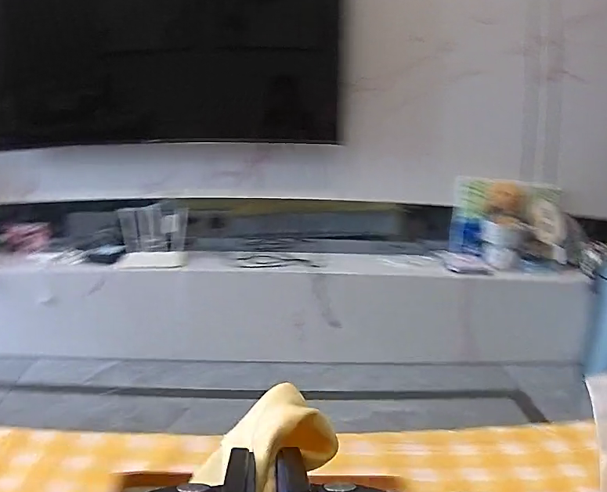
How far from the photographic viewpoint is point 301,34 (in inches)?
66.43

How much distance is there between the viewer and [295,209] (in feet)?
6.258

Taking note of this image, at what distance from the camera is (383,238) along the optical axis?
6.382 feet

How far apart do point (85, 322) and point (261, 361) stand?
1.802 feet

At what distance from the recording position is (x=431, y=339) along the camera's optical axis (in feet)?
5.750

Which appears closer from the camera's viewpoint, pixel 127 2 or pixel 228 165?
pixel 127 2

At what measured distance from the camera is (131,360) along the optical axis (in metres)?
1.715

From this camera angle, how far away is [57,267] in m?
1.685

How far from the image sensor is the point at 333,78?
5.649ft

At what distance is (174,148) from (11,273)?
64.6 cm

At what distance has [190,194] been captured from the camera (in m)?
1.873

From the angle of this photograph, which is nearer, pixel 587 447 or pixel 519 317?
pixel 587 447

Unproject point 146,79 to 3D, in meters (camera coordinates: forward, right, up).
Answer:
(1.691, -0.464, 0.515)

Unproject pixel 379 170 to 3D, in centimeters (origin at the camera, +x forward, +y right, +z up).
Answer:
(189.5, 24.6, 24.7)

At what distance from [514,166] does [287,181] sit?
777mm

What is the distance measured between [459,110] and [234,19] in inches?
30.38

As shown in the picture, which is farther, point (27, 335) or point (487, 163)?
point (487, 163)

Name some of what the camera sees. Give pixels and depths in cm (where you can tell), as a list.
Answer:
- yellow cloth [285, 427]
- TV console [189, 302]: 168.9 cm
